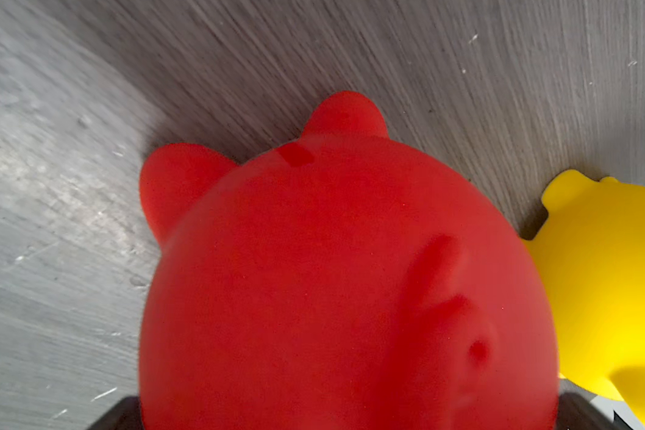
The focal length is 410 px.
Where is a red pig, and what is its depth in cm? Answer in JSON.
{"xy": [349, 360], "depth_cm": 7.1}
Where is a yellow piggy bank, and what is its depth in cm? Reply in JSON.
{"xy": [637, 258], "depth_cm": 19.7}
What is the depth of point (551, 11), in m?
0.168
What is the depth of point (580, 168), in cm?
24.5
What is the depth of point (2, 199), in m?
0.117
